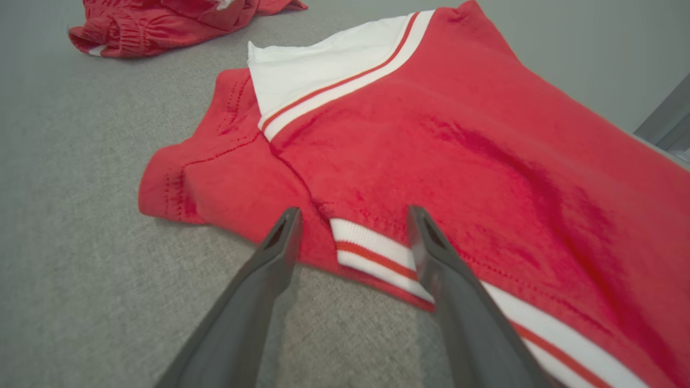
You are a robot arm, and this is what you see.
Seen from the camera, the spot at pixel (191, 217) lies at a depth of 4.4 inches.
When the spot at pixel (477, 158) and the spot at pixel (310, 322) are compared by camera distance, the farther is the spot at pixel (477, 158).
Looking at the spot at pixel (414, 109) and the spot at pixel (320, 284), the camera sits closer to the spot at pixel (320, 284).
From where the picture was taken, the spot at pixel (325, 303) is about 3.6 inches away.
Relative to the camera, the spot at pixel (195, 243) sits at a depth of 4.2 inches.
